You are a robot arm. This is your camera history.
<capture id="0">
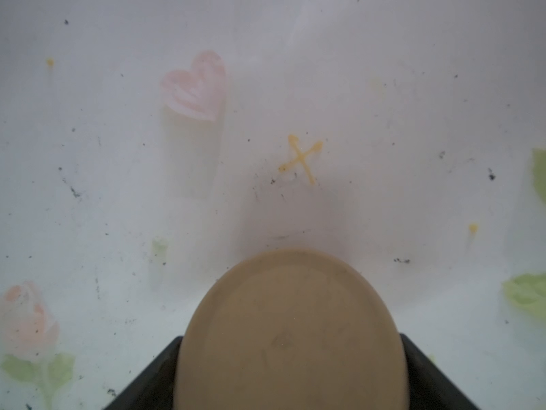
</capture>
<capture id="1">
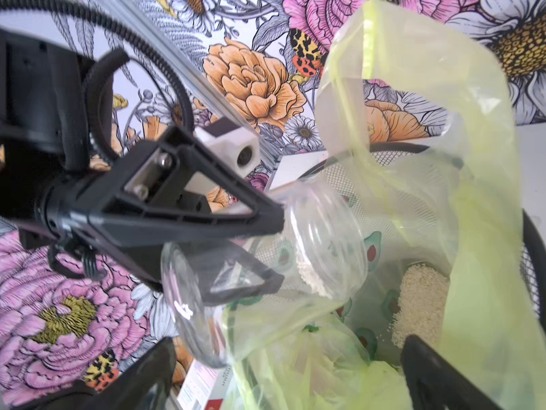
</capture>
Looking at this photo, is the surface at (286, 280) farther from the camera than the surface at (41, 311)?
no
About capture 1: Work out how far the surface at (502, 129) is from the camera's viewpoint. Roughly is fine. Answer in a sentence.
Along the camera's viewing axis, the surface at (502, 129) is 11 centimetres out.
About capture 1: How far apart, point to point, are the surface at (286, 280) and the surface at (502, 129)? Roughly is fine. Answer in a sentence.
As the crow flies, the surface at (286, 280) to the surface at (502, 129) is 14 centimetres.
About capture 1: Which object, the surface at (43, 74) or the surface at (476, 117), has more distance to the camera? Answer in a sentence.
Measured from the camera, the farther of the surface at (43, 74) and the surface at (476, 117) is the surface at (43, 74).
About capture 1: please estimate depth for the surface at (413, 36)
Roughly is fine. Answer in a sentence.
The distance between the lens and the surface at (413, 36) is 14 centimetres.
